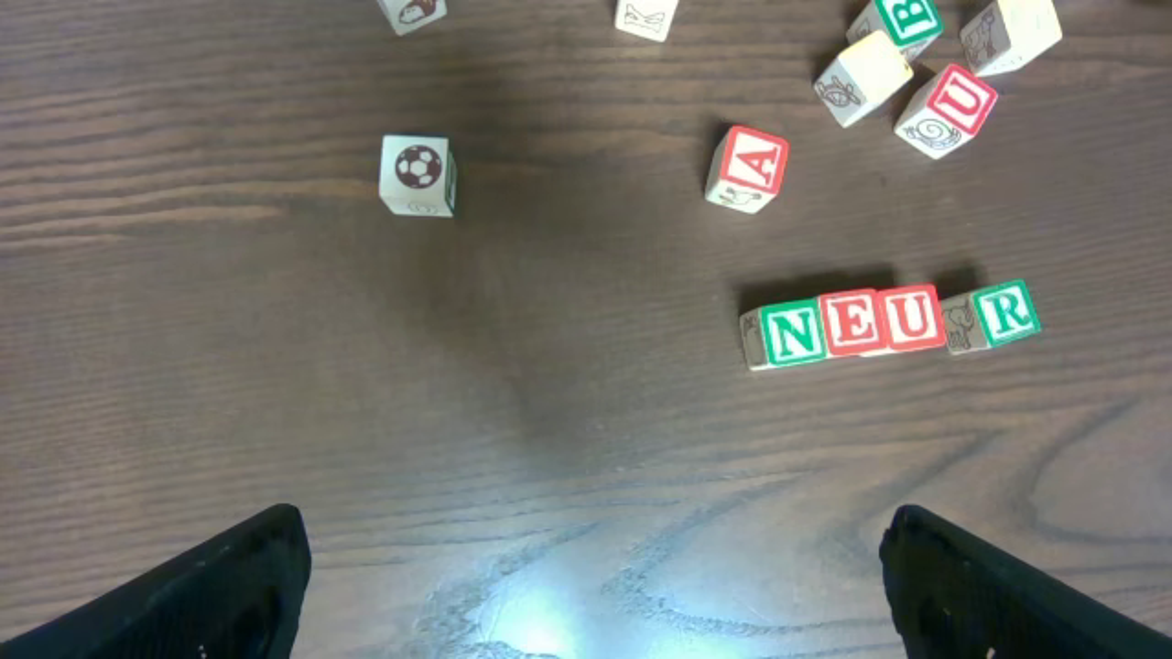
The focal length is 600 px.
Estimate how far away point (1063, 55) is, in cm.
34.2
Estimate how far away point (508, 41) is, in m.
0.317
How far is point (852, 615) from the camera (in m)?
0.295
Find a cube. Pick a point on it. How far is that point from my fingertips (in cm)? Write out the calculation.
Where the fingertips would meet: at (583, 541), depth: about 9.5 cm
Cube: at (416, 176), depth: about 27.4 cm
Forward = object depth - fingertip depth = 27.4 - 9.5 = 17.9 cm
Right of the fingertips: about -7.9 cm
Down from the fingertips: about -10.5 cm
Total distance = sqrt(forward^2 + right^2 + down^2) = sqrt(17.9^2 + (-7.9)^2 + (-10.5)^2) = 22.2 cm
